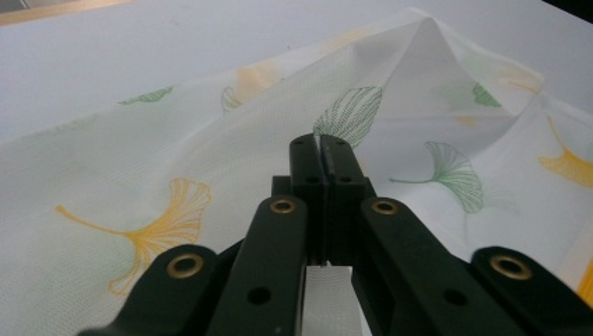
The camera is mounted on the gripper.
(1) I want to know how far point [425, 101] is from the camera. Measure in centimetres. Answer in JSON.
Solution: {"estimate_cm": 22.1}
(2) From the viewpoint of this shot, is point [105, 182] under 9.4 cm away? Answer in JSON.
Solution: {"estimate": false}
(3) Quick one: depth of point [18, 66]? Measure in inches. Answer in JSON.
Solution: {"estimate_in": 8.3}
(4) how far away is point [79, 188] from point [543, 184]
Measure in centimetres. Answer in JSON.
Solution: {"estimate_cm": 27.8}
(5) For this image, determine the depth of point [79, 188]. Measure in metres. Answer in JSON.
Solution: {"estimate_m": 0.162}
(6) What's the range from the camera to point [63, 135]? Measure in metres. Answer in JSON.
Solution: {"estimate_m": 0.181}
